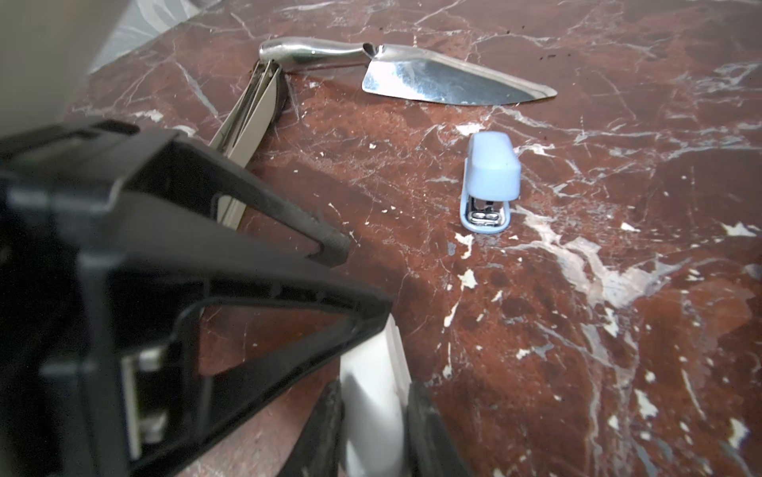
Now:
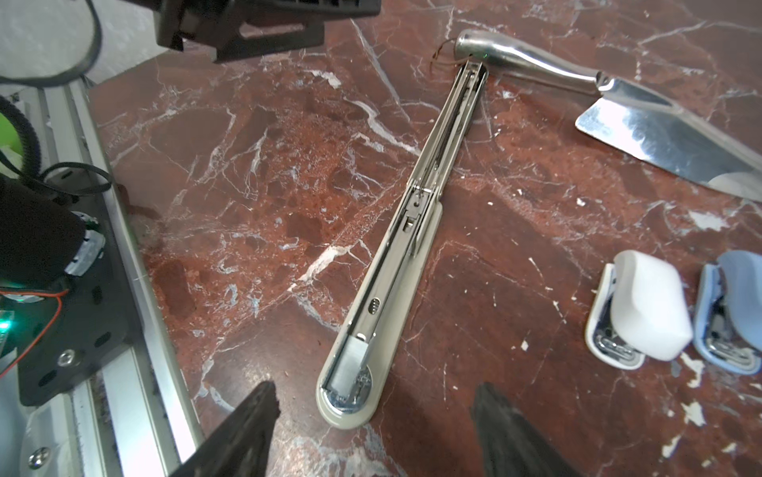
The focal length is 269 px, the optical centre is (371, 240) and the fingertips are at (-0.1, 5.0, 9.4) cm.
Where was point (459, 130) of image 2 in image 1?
[252, 112]
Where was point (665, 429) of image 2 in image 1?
[446, 302]
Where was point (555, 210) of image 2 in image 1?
[351, 158]
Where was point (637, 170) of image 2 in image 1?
[416, 109]
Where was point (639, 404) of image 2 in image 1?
[423, 290]
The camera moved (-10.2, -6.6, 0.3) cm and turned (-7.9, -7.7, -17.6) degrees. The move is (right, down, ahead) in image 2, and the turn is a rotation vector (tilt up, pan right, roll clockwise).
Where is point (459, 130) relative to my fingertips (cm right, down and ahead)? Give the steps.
Match in image 1: (252, 112)
Lens distortion: small
Without the rotation = (252, 112) rotated by (7.9, 7.7, 17.6) degrees = (335, 43)
Shift in x = 335 - 459 = -124 px
Pixels from centre = 335 - 371 = -36 px
Depth = (focal length · move right - pixels from centre · move ahead) / shift = (269 · (-10.2) - (-36) · 0.3) / (-124) = (-2743.8 - (-10.8)) / (-124) = -2733 / (-124) = 22.0 cm
Right of the camera ≈ 7.3 cm
Down from the camera ≈ -8.4 cm
From the fingertips = (right, down, depth) - fingertips = (7.3, -8.4, 22.0) - (-0.1, 5.0, 9.4) = (7.4, -13.4, 12.6) cm
If I closed now, would that point be between the fingertips? no
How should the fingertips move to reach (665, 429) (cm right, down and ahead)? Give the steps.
Match in image 1: (446, 302)
Lens distortion: small
Without the rotation = (446, 302) rotated by (7.9, 7.7, 17.6) degrees = (466, 292)
Shift in x = 466 - 665 = -199 px
Pixels from centre = 466 - 371 = 95 px
Depth = (focal length · move right - pixels from centre · move ahead) / shift = (269 · (-10.2) - 95 · 0.3) / (-199) = (-2743.8 - 28.5) / (-199) = -2772.3 / (-199) = 13.9 cm
Right of the camera ≈ 15.3 cm
Down from the camera ≈ 9.2 cm
From the fingertips = (right, down, depth) - fingertips = (15.3, 9.2, 13.9) - (-0.1, 5.0, 9.4) = (15.4, 4.2, 4.5) cm
If I closed now, would that point be between the fingertips? no
